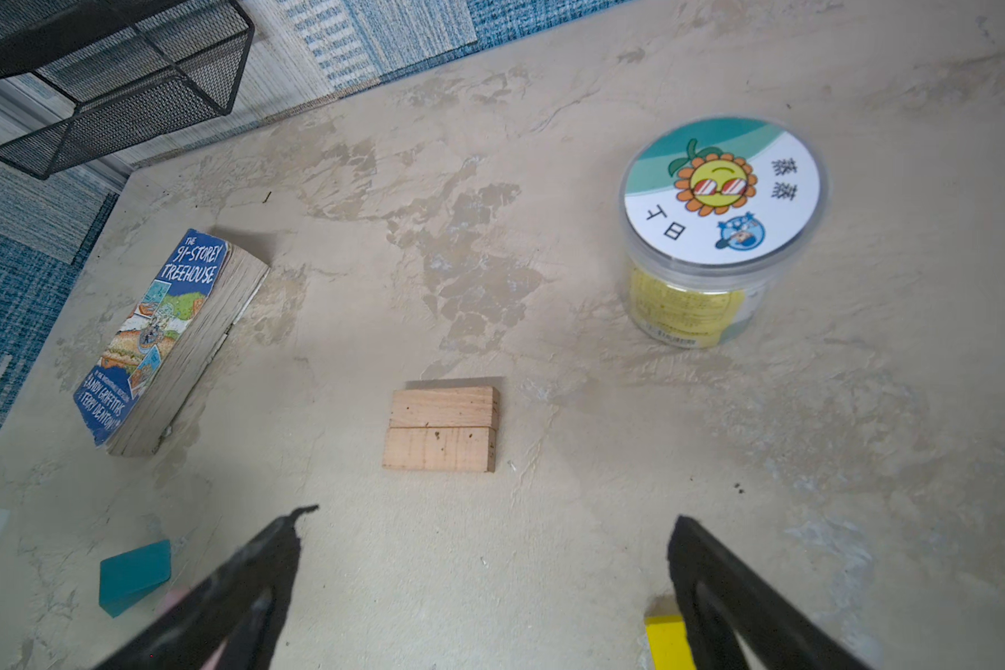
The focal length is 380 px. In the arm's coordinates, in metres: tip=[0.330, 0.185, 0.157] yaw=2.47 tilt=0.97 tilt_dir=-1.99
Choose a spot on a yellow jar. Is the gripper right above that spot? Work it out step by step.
Yellow jar: pixel (714, 230)
Where the gripper would land: (568, 536)
Gap right in the image ~ 0.087 m
Gap up in the image ~ 0.110 m
Image right, in the arm's axes = (cos(yaw), sin(yaw)) = (cos(2.47), sin(2.47)) = (-0.783, 0.622)
Image up, in the arm's axes = (-sin(yaw), cos(yaw)) = (-0.622, -0.783)
Move = gap right * image right + gap up * image up = 0.087 * (-0.783, 0.622) + 0.110 * (-0.622, -0.783) = (-0.137, -0.032) m
Target = tip + move = (0.330, 0.185) + (-0.137, -0.032) = (0.193, 0.153) m
Distance to move = sqrt((-0.137)**2 + (-0.032)**2) = 0.141 m
Lined up (within 0.02 m)? 0.141 >= 0.02, so no
